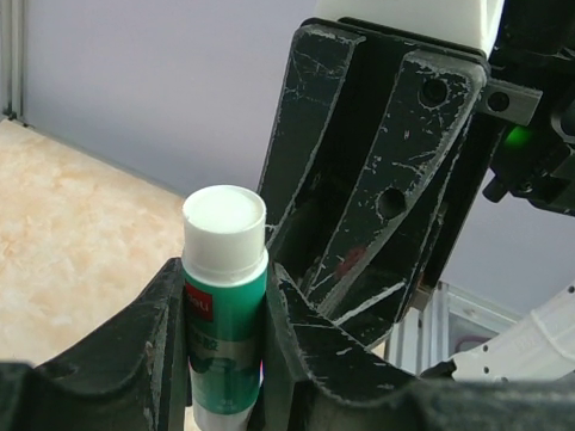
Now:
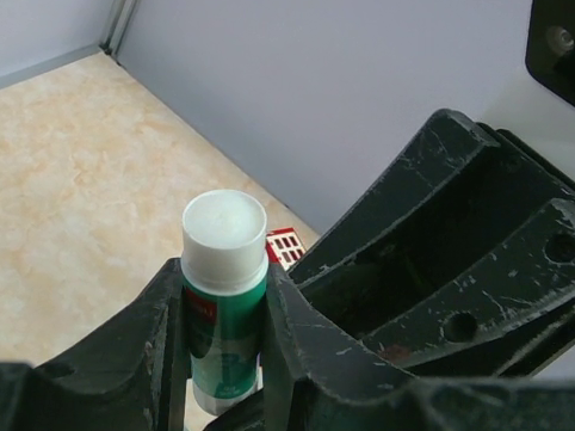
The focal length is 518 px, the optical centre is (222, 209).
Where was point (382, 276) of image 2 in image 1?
moved
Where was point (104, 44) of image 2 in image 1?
[7, 110]
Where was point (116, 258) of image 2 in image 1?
[61, 317]
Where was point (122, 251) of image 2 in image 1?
[65, 308]
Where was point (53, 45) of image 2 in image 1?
out of view
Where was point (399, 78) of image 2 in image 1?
[282, 65]
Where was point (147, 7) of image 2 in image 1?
[35, 64]
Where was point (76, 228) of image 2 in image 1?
[15, 300]
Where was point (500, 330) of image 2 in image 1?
moved
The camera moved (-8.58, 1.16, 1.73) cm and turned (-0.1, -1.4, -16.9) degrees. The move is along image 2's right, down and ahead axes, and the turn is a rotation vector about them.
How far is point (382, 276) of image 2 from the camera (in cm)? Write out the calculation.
Match in image 1: it moved, so can't triangulate
Depth ~ 17.9 cm
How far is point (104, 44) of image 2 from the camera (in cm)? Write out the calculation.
Match in image 1: (7, 110)
Lens distortion: small
Corrected for the turn = (7, 110) rotated by (0.1, 1.4, 16.9) degrees = (59, 54)
Disparity in x = 59 - 104 = -45 px
Pixels from centre = 59 - 222 = -163 px
Depth = (focal length * move right - pixels from centre * move ahead) / disparity = (518 * (-8.58) - (-163) * 1.73) / (-45) = (-4444.44 - (-281.99)) / (-45) = -4162.45 / (-45) = 92.5 cm
